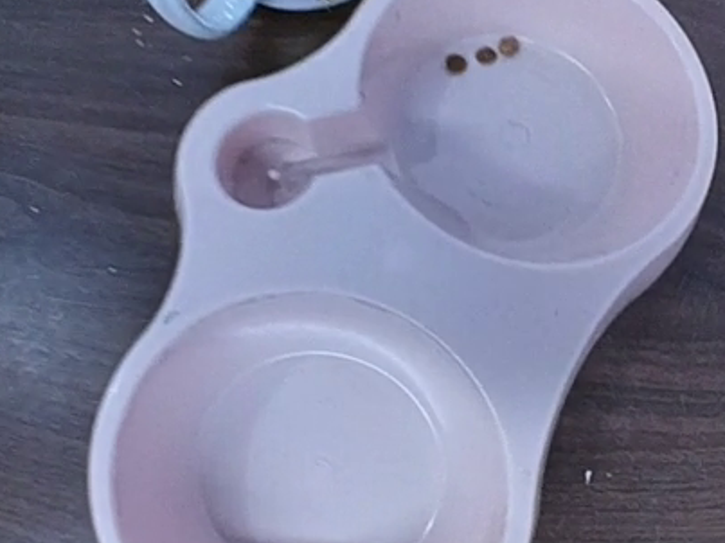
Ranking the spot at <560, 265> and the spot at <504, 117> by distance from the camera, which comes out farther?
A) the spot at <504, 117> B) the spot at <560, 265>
A
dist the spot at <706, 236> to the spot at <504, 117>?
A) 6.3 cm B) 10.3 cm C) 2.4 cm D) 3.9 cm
B
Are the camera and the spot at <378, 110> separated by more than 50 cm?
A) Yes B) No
B
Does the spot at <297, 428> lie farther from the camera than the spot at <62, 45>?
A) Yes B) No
B
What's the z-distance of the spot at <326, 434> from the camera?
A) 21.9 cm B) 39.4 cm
A
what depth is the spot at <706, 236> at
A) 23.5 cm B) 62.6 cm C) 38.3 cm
A
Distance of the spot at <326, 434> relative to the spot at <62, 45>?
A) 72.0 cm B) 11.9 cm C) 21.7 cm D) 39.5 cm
C
